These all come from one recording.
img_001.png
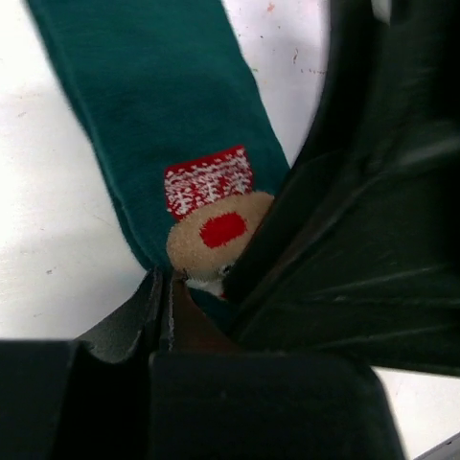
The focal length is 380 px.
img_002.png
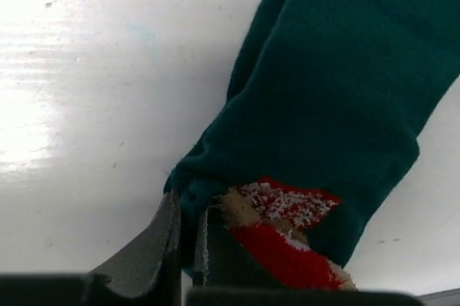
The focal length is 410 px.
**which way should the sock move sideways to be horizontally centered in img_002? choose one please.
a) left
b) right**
a) left

